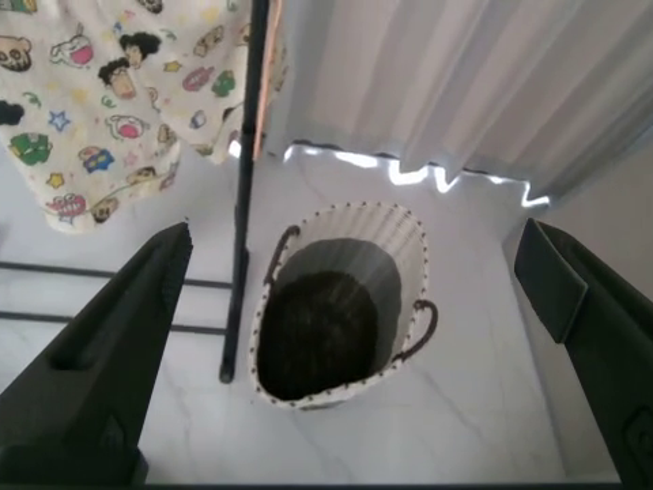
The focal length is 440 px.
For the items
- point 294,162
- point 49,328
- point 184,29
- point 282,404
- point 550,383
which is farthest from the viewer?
point 294,162

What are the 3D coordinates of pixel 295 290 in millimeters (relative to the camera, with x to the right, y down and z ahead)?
(-87, 128, 1248)

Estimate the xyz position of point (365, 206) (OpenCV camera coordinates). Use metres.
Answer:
(0.089, -0.089, 1.016)

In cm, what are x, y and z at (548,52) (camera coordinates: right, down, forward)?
(64.1, -55.5, 126.3)

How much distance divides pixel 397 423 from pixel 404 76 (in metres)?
1.035

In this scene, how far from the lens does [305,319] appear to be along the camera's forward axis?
1306 millimetres

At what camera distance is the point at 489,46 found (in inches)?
48.96

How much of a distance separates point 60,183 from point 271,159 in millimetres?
1034

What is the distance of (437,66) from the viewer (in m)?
1.322

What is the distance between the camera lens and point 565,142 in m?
1.584

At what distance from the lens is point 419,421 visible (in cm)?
125.1

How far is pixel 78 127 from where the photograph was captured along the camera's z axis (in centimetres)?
55.8

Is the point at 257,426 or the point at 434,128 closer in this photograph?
the point at 257,426

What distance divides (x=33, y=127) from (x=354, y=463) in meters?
1.053

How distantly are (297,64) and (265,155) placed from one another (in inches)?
15.12

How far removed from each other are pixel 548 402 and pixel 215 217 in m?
1.196

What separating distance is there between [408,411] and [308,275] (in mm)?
487

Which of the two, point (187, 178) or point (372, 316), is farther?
point (187, 178)

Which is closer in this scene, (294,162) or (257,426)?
(257,426)

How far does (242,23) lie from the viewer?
64.3 cm

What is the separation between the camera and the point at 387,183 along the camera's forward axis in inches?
64.74

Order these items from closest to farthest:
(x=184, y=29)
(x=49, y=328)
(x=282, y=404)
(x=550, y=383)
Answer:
(x=184, y=29) < (x=282, y=404) < (x=49, y=328) < (x=550, y=383)

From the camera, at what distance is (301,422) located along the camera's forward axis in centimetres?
118.0
